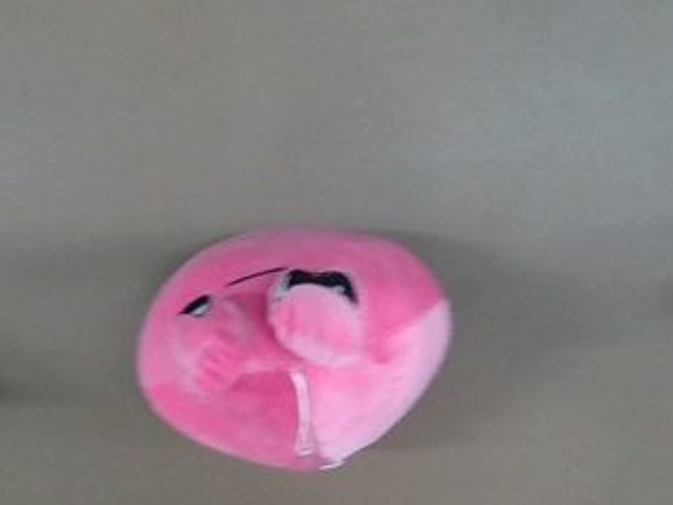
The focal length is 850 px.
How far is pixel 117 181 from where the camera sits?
60.8cm

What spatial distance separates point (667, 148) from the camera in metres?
0.563

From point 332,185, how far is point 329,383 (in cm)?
18.2

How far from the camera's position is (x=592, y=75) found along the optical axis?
0.565m

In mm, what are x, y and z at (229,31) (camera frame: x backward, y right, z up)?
(-590, -73, 151)

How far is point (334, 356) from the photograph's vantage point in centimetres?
43.6

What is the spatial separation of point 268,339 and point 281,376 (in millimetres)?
23

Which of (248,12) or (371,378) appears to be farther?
(248,12)

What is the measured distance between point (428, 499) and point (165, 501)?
195 mm

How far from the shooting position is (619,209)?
1.871ft

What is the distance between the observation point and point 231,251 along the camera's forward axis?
498 millimetres

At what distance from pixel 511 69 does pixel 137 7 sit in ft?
0.854

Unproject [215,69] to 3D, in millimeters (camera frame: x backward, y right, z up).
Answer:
(-593, -83, 126)

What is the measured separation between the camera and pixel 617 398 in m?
0.582

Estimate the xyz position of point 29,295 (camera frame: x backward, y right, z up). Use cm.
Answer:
(-62.4, -22.4, -3.2)

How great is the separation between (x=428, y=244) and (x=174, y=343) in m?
0.210

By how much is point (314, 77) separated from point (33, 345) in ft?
0.929

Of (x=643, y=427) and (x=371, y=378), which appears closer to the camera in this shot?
(x=371, y=378)

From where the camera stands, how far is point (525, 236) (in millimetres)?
579

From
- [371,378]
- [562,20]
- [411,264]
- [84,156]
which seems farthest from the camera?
[84,156]

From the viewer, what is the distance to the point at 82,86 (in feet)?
1.985

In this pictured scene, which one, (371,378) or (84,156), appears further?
(84,156)

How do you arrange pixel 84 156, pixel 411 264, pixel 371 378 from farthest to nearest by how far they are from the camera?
pixel 84 156 > pixel 411 264 > pixel 371 378
